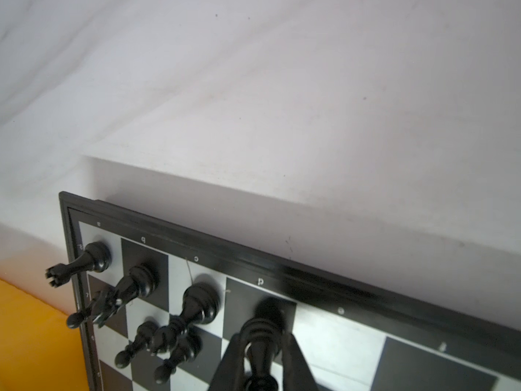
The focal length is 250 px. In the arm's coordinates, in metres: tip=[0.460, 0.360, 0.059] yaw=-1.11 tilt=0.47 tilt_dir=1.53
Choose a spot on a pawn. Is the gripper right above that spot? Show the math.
Pawn: pixel (187, 350)
Going straight down, the gripper lands at: (257, 347)
Error right in the picture ≈ -0.048 m
Error up in the picture ≈ -0.032 m
Picture right, in the arm's axes = (cos(yaw), sin(yaw)) = (cos(-1.11), sin(-1.11)) = (0.445, -0.896)
Picture up, in the arm's axes = (-sin(yaw), cos(yaw)) = (0.896, 0.445)
Move = error right × picture right + error up × picture up = -0.048 × (0.445, -0.896) + (-0.032) × (0.896, 0.445) = (-0.050, 0.029) m
New position = tip + move = (0.460, 0.360) + (-0.050, 0.029) = (0.410, 0.389) m
Length of the move = √((-0.050)² + 0.029²) = 0.058 m
Lined up (within 0.02 m)? 0.058 ≥ 0.02, so no
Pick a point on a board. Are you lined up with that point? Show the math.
Board: pixel (417, 370)
Going straight down, the gripper lands at: (257, 347)
Error right in the picture ≈ 0.057 m
Error up in the picture ≈ -0.007 m
Picture right, in the arm's axes = (cos(yaw), sin(yaw)) = (cos(-1.11), sin(-1.11)) = (0.445, -0.896)
Picture up, in the arm's axes = (-sin(yaw), cos(yaw)) = (0.896, 0.445)
Move = error right × picture right + error up × picture up = 0.057 × (0.445, -0.896) + (-0.007) × (0.896, 0.445) = (0.019, -0.054) m
New position = tip + move = (0.460, 0.360) + (0.019, -0.054) = (0.479, 0.306) m
Length of the move = √(0.019² + (-0.054)²) = 0.057 m
Lined up (within 0.02 m)? 0.057 ≥ 0.02, so no
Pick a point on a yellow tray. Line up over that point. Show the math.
Yellow tray: pixel (3, 382)
Going straight down, the gripper lands at: (257, 347)
Error right in the picture ≈ -0.178 m
Error up in the picture ≈ -0.077 m
Picture right, in the arm's axes = (cos(yaw), sin(yaw)) = (cos(-1.11), sin(-1.11)) = (0.445, -0.896)
Picture up, in the arm's axes = (-sin(yaw), cos(yaw)) = (0.896, 0.445)
Move = error right × picture right + error up × picture up = -0.178 × (0.445, -0.896) + (-0.077) × (0.896, 0.445) = (-0.148, 0.125) m
New position = tip + move = (0.460, 0.360) + (-0.148, 0.125) = (0.312, 0.485) m
Length of the move = √((-0.148)² + 0.125²) = 0.194 m
Lined up to begin with (within 0.02 m)? 0.194 ≥ 0.02, so no
